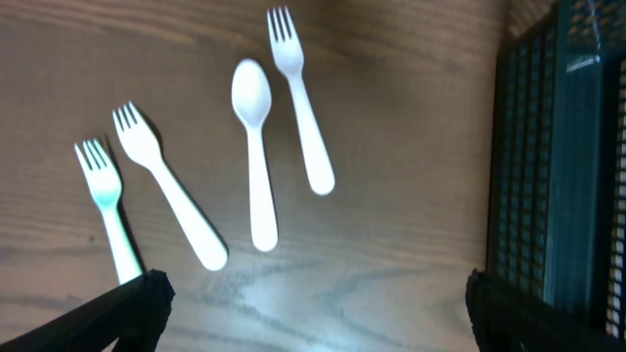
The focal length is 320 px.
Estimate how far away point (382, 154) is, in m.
0.286
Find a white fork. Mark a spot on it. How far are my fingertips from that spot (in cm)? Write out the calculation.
Where the fingertips would meet: pixel (312, 288), depth ≈ 9.5 cm
White fork: pixel (138, 138), depth ≈ 26.4 cm
Ahead = object depth − fingertip depth = 26.4 − 9.5 = 16.9 cm
Right of the fingertips ≈ -14.7 cm
Down from the fingertips ≈ -6.6 cm
Total distance = √(ahead² + right² + down²) = √(16.9² + (-14.7)² + (-6.6)²) = 23.4 cm
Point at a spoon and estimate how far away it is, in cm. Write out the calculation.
Position in the image: (250, 93)
Edge pixels: (249, 58), (258, 249)
Size in pixels = √((258 − 249)² + (249 − 58)²) = 191 px
True size ≈ 16.4 cm
Distance = focal length × true size ÷ size in pixels = 320 × 16.4 ÷ 191 = 27.5 cm
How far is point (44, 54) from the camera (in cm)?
26.5
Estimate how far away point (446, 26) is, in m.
0.288
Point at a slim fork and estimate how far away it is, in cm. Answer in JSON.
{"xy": [99, 169], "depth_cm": 26.5}
